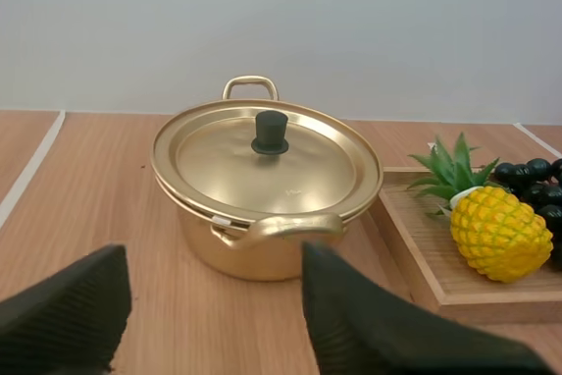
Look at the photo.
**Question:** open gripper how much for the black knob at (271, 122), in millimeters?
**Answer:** 20 millimeters

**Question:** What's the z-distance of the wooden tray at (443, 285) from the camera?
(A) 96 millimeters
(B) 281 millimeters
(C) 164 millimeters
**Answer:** B

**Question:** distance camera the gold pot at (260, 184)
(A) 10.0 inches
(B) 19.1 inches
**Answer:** A

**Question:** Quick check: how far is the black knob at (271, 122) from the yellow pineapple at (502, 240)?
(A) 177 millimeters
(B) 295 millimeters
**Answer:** A

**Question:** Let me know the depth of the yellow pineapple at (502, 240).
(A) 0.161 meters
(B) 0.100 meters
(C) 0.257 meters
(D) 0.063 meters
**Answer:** C

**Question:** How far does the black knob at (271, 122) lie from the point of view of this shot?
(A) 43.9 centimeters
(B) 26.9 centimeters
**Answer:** B

